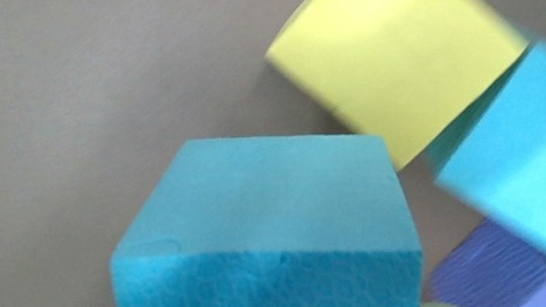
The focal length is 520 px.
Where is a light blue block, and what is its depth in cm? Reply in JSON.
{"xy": [267, 264], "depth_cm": 9.8}
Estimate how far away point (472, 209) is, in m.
0.25
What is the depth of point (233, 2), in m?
0.23
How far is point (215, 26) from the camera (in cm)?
23.5
